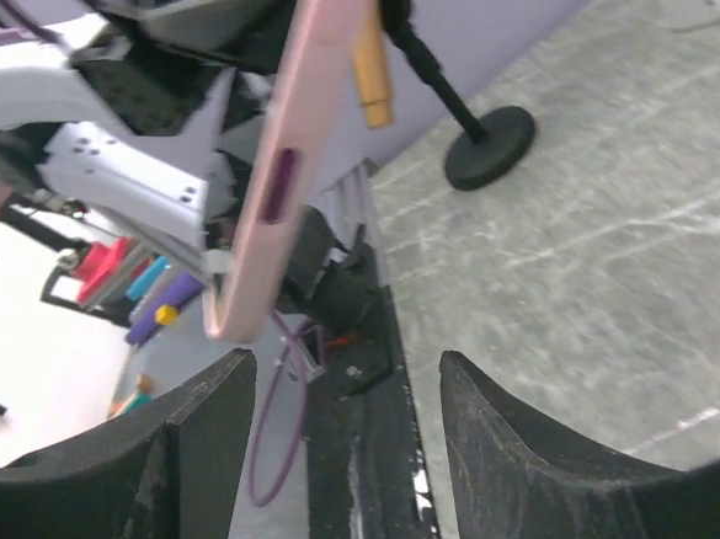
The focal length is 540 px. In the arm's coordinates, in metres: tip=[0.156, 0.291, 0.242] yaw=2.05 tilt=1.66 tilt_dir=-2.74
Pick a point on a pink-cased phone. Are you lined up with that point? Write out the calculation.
Pink-cased phone: pixel (332, 37)
Spot straight below the gripper: (346, 359)
Error right in the image ≈ 0.052 m, after correcting for the viewing angle (in raw pixels, the point is left of the landing spot)
Error up in the image ≈ 0.013 m
Image right, in the arm's axes = (cos(yaw), sin(yaw)) = (cos(2.05), sin(2.05)) = (-0.461, 0.887)
Image up, in the arm's axes = (-sin(yaw), cos(yaw)) = (-0.887, -0.461)
Move = error right × image right + error up × image up = 0.052 × (-0.461, 0.887) + 0.013 × (-0.887, -0.461) = (-0.036, 0.040) m
Target = tip + move = (0.156, 0.291) + (-0.036, 0.040) = (0.120, 0.331) m
Length of the move = √((-0.036)² + 0.040²) = 0.054 m
Lined up (within 0.02 m)? 0.054 ≥ 0.02, so no
